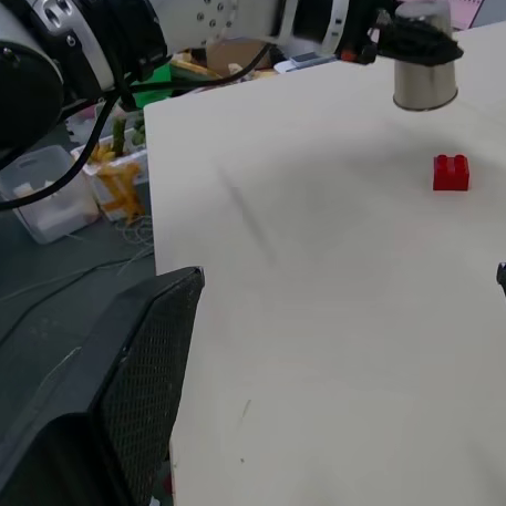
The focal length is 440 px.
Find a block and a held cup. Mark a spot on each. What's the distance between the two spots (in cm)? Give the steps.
Block: pixel (452, 173), depth: about 38.0 cm
Held cup: pixel (423, 71), depth: about 37.8 cm
Gap across the image: about 9.2 cm
Depth gap = 38.0 - 37.8 = 0.2 cm
Total distance = sqrt(gap across the image^2 + depth gap^2) = sqrt(9.2^2 + 0.2^2) = 9.2 cm
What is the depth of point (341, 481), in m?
0.214
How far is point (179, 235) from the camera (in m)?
0.391
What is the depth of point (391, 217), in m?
0.371
